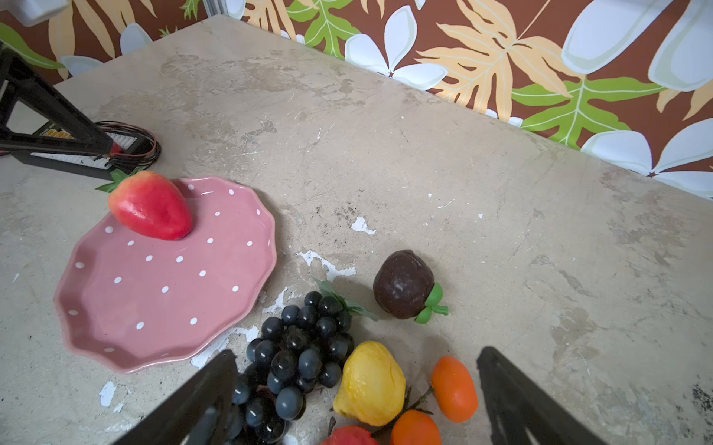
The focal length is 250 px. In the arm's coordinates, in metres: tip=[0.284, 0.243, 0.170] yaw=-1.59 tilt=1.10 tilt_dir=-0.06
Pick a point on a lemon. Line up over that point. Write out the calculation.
Lemon: pixel (372, 390)
Spot straight below the gripper: (344, 390)
Gap right in the image ≈ 0.019 m
Gap up in the image ≈ -0.001 m
Image right, in the arm's axes = (cos(yaw), sin(yaw)) = (cos(-1.59), sin(-1.59)) = (-0.019, -1.000)
Image up, in the arm's axes = (-sin(yaw), cos(yaw)) = (1.000, -0.019)
Move = gap right · image right + gap up · image up = 0.019 · (-0.019, -1.000) + (-0.001) · (1.000, -0.019) = (-0.001, -0.019) m
New position = tip + move = (0.284, 0.243) + (-0.001, -0.019) = (0.283, 0.224) m
Length of the move = √((-0.001)² + (-0.019)²) = 0.019 m
Lined up to begin with (within 0.02 m)? 0.019 < 0.02, so yes
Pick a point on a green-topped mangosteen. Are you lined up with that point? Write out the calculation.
Green-topped mangosteen: pixel (407, 289)
Spot straight below the gripper: (344, 390)
Gap right in the image ≈ 0.052 m
Gap up in the image ≈ 0.070 m
Image right, in the arm's axes = (cos(yaw), sin(yaw)) = (cos(-1.59), sin(-1.59)) = (-0.019, -1.000)
Image up, in the arm's axes = (-sin(yaw), cos(yaw)) = (1.000, -0.019)
Move = gap right · image right + gap up · image up = 0.052 · (-0.019, -1.000) + 0.070 · (1.000, -0.019) = (0.069, -0.053) m
New position = tip + move = (0.284, 0.243) + (0.069, -0.053) = (0.353, 0.190) m
Length of the move = √(0.069² + (-0.053)²) = 0.087 m
Lined up (within 0.02 m)? 0.087 ≥ 0.02, so no
